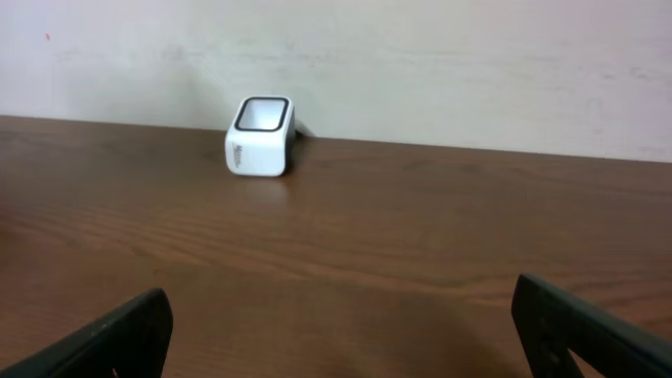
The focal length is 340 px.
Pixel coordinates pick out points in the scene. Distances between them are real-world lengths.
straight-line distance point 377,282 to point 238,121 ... 31 centimetres
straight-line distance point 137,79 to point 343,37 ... 40 centimetres
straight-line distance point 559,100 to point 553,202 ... 18 centimetres
